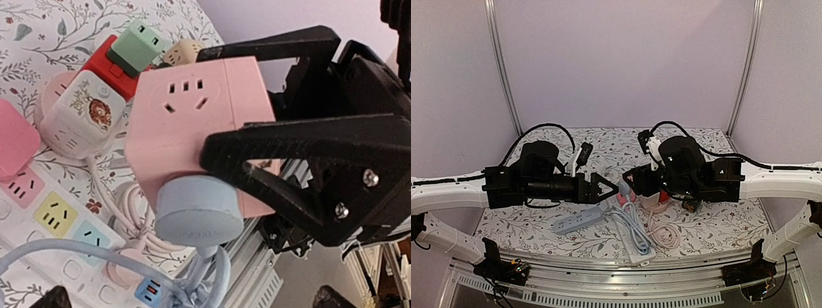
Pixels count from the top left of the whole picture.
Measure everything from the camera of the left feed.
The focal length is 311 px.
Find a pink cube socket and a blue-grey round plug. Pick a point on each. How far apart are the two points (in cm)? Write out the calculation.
Pink cube socket: at (176, 125), depth ~ 11.9 cm
Blue-grey round plug: at (194, 211), depth ~ 10.9 cm
Offset across the image ~ 3.2 cm
Depth offset = 11.9 - 10.9 = 1.0 cm
Total distance = sqrt(offset across the image**2 + depth offset**2) = sqrt(3.2**2 + 1.0**2) = 3.4 cm
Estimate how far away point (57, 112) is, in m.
0.250
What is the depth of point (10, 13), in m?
0.327
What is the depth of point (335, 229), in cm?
11.9
